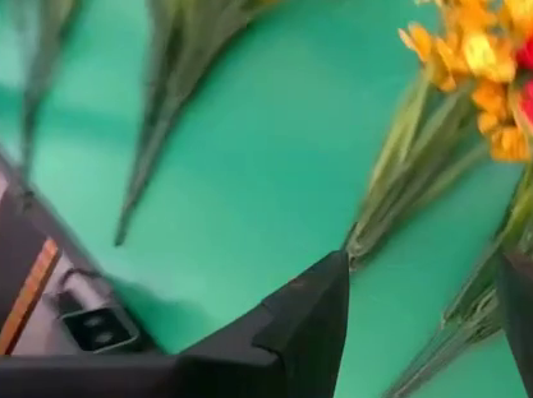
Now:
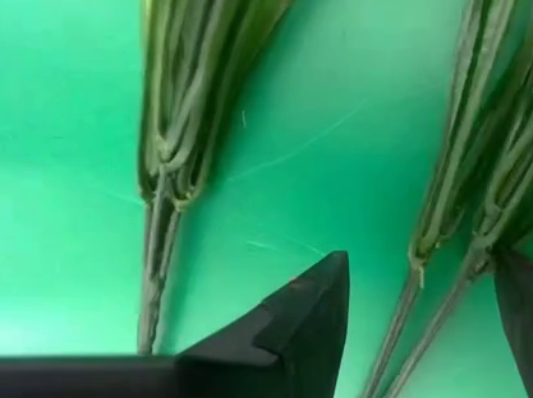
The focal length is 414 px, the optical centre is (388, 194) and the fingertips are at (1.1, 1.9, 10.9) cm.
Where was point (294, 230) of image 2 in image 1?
[392, 297]
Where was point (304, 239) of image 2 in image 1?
[394, 303]
